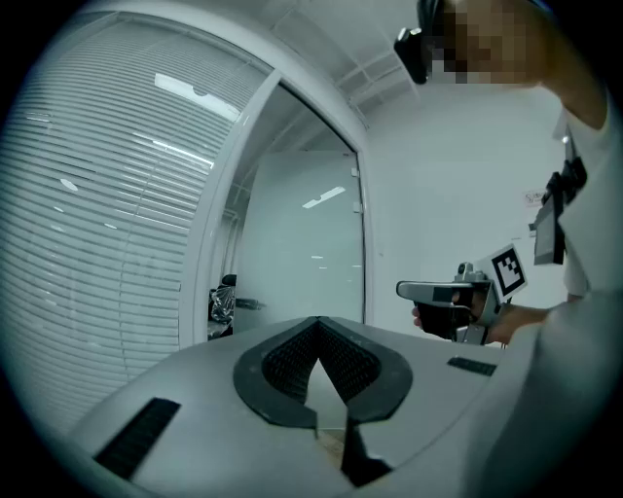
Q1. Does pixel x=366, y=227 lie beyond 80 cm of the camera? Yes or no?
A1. yes

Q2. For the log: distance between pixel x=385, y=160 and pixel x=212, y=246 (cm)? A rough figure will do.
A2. 152

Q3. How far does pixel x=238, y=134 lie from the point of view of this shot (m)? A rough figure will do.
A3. 0.37

